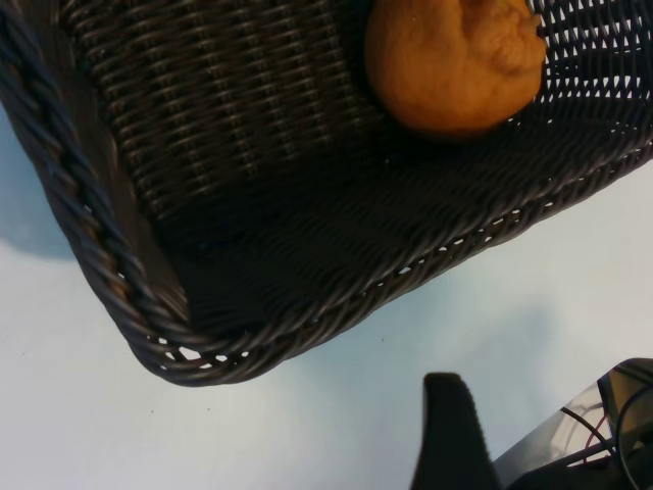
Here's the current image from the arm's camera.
1. Are the camera and pixel column 597, row 34 less than 40 centimeters apart?
yes
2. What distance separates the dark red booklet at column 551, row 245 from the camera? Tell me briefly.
I can't spot any dark red booklet.
3. How big is the depth gap between pixel column 340, row 419 and the basket at column 123, row 277? Tell me briefly.
Estimated 11.4 centimeters.
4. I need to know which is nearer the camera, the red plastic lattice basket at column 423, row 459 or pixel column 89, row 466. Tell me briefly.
I can't spot any red plastic lattice basket.
5. Figure out whether pixel column 78, row 153 or pixel column 99, row 306 is nearer the camera. Tell me briefly.
Closer: pixel column 78, row 153
